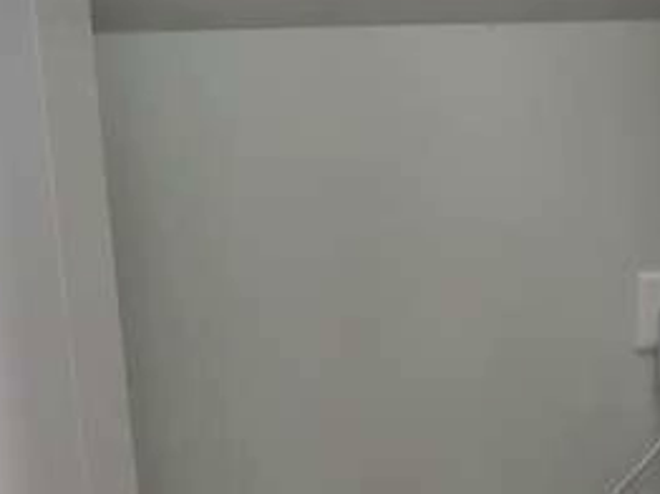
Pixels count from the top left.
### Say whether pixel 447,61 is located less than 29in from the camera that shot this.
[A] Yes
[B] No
[B] No

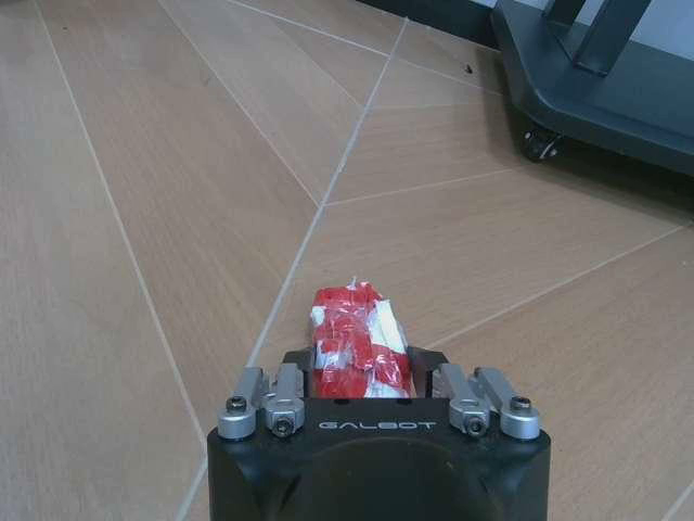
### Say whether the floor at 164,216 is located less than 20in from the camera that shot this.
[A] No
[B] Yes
[B] Yes

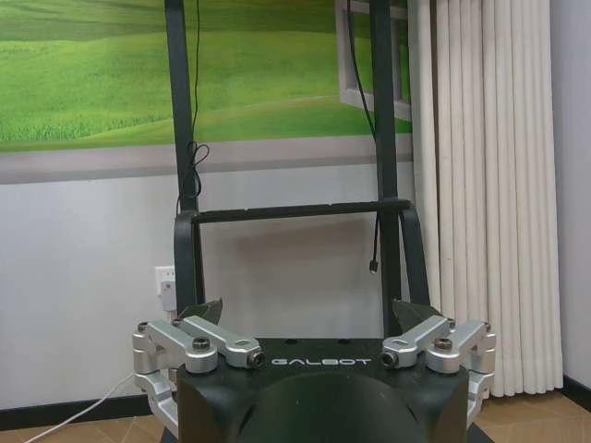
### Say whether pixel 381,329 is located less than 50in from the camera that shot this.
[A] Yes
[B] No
[A] Yes

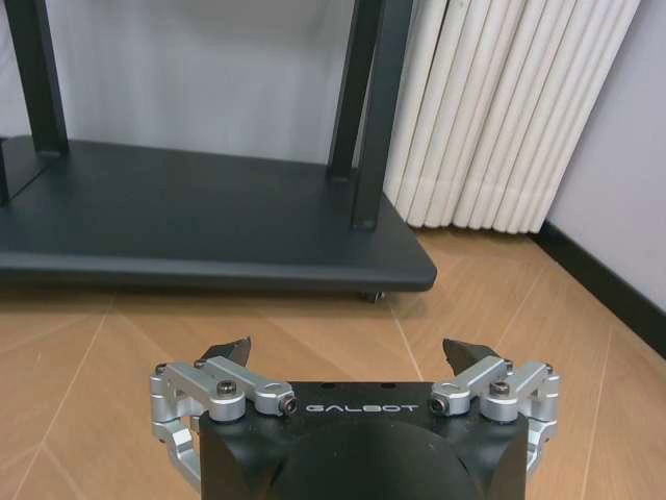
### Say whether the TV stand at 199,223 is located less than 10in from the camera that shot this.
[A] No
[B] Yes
[A] No

